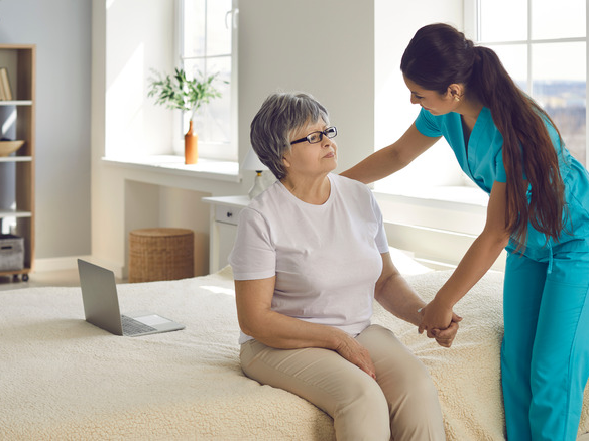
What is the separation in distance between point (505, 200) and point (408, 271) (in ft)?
3.21

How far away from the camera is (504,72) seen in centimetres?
185

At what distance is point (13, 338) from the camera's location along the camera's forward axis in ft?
7.09

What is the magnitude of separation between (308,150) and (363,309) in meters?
0.40

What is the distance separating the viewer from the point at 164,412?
5.42ft

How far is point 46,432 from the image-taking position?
1536 mm

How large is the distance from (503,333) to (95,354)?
106cm

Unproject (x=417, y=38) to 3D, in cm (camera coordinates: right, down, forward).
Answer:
(28, -41, 185)

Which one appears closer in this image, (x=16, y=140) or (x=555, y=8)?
(x=555, y=8)

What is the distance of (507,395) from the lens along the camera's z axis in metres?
2.04

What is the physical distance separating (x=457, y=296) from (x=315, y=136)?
492mm

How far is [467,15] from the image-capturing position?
3522 mm

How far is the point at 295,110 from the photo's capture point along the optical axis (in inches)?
73.0

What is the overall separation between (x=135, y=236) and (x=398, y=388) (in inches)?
131

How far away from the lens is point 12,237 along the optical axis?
5.31 meters

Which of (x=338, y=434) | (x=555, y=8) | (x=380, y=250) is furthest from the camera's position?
(x=555, y=8)

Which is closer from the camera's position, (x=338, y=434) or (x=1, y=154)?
(x=338, y=434)

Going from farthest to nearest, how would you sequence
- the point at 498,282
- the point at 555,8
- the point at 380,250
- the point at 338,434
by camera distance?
the point at 555,8 → the point at 498,282 → the point at 380,250 → the point at 338,434

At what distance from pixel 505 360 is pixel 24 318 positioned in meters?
1.36

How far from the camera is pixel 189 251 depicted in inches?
194

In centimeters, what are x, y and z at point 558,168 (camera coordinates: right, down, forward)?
(59, -12, 183)

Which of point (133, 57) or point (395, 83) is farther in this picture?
point (133, 57)

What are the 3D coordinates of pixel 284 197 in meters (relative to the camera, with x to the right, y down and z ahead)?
(-0.02, -0.05, 1.88)
